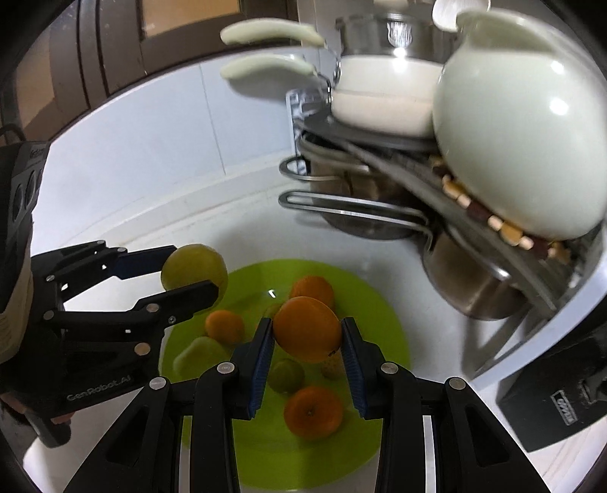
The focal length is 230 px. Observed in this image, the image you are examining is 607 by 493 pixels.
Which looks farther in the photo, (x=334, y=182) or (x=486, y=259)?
(x=334, y=182)

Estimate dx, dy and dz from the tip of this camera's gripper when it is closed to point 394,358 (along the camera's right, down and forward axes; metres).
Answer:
(0.071, 0.045, 0.043)

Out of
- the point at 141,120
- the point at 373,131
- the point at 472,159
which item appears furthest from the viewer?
the point at 141,120

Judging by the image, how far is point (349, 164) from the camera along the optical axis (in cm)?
21.8

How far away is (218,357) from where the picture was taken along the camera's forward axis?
0.160 metres

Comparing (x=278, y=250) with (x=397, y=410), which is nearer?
(x=397, y=410)

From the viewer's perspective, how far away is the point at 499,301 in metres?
0.170

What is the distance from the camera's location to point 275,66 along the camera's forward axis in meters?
0.219

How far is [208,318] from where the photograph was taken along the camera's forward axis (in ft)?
0.640

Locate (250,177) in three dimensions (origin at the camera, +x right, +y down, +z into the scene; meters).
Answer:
(-0.098, -0.144, 0.376)

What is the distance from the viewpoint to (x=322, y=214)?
1.081 ft

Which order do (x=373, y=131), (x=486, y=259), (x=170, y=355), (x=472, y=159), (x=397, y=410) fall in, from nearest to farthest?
(x=397, y=410)
(x=472, y=159)
(x=486, y=259)
(x=170, y=355)
(x=373, y=131)

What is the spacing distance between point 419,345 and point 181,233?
0.369 metres

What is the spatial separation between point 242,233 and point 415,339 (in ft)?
0.858

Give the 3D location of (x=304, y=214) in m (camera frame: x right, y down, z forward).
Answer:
(-0.004, -0.070, 0.347)

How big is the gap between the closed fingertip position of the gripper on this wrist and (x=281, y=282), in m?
0.120

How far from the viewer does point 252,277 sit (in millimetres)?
247

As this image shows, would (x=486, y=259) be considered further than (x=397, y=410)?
Yes

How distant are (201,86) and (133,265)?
0.943 feet

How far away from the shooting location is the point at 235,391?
71mm

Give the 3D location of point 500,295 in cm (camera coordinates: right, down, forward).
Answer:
(18.4, 3.4, 16.5)

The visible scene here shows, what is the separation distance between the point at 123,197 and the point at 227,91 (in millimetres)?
247

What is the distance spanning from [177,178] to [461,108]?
395 millimetres

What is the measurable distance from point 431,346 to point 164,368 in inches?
10.06

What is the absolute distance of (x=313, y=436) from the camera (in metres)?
0.128

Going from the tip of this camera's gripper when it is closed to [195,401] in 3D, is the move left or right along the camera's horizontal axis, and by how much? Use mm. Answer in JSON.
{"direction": "left", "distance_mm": 37}

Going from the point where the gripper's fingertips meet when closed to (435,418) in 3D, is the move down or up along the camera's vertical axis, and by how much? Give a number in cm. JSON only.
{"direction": "down", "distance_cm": 2.0}
